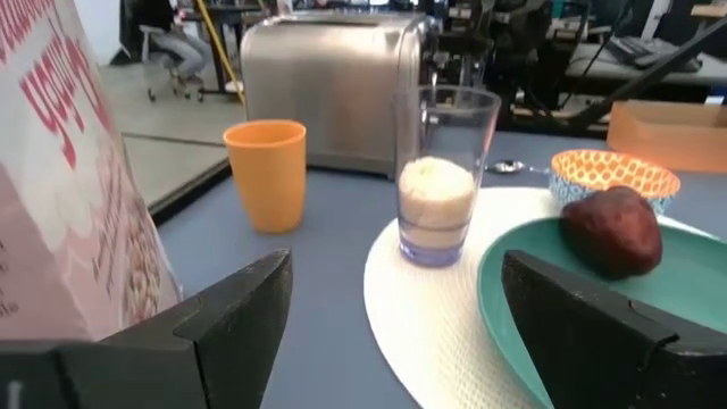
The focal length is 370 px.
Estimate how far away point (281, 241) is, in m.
0.38
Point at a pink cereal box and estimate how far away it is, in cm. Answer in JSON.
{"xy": [86, 282], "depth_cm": 10.1}
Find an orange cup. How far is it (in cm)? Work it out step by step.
Position in the image: (270, 202)
Edge pixels: (265, 120), (265, 232)
Size in the image = 232 - 120 = 112 px
Actual size ≈ 11.7 cm
Distance = focal length * actual size / size in the image = 370 * 11.7 / 112 = 38.7 cm
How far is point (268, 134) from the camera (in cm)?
38.9
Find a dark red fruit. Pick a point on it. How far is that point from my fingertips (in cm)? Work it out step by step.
Where the fingertips would meet: pixel (400, 273), depth ≈ 11.0 cm
Dark red fruit: pixel (609, 226), depth ≈ 28.7 cm
Forward = object depth - fingertip depth = 28.7 - 11.0 = 17.7 cm
Right of the fingertips ≈ 18.1 cm
Down from the fingertips ≈ -0.5 cm
Straight-line distance = sqrt(forward^2 + right^2 + down^2) = sqrt(17.7^2 + 18.1^2 + (-0.5)^2) = 25.3 cm
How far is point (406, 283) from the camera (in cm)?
32.6
